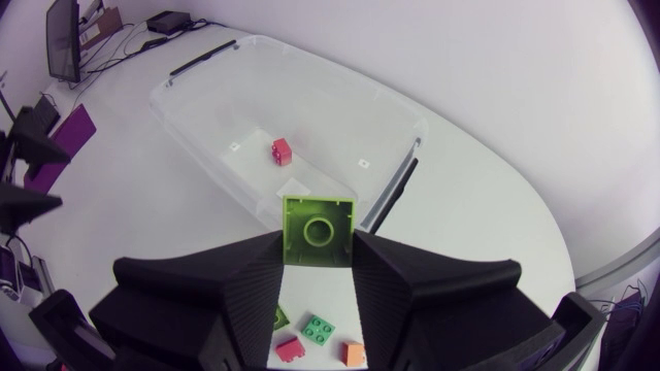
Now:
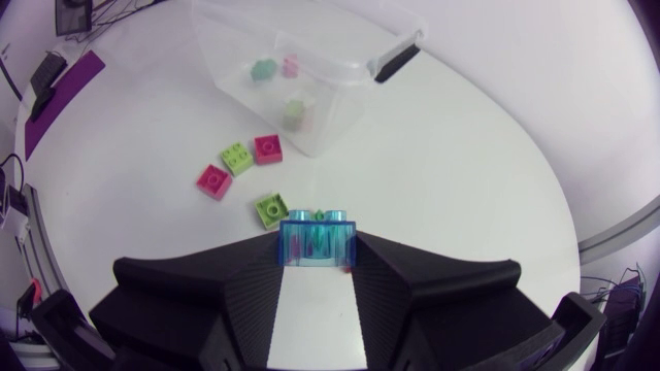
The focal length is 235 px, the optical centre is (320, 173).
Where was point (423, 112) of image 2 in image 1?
[420, 190]
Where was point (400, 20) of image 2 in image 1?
[397, 117]
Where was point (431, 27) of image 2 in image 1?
[429, 79]
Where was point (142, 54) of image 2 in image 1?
[131, 122]
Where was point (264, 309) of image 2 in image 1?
on the gripper
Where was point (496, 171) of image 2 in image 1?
[492, 239]
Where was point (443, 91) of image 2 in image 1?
[442, 155]
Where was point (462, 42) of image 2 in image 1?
[462, 95]
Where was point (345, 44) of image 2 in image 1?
[338, 136]
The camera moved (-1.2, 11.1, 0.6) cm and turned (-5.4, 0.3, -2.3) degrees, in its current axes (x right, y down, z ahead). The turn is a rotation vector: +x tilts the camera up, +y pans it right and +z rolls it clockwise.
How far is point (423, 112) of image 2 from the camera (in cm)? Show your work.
In image 1: (420, 190)
Lens distortion: too large to triangulate
Depth by eye ≈ 39.4 cm
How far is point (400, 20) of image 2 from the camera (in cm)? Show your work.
In image 1: (397, 117)
Lens distortion: too large to triangulate
Depth by eye ≈ 23.8 cm
